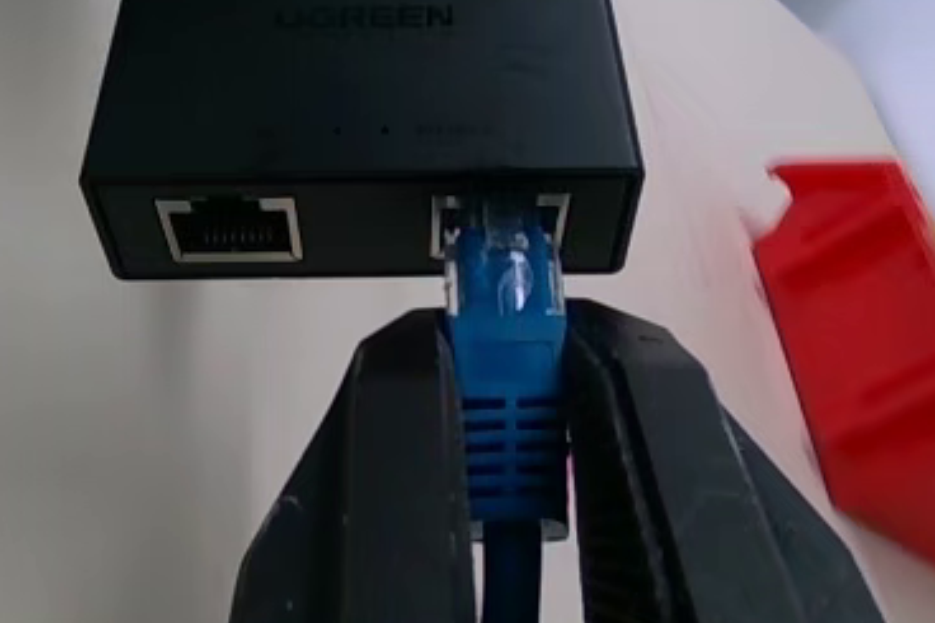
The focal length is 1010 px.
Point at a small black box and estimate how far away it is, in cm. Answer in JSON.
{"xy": [331, 69], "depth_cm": 11.9}
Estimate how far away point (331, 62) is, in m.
0.12
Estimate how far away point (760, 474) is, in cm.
7.2
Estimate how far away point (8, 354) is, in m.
0.18
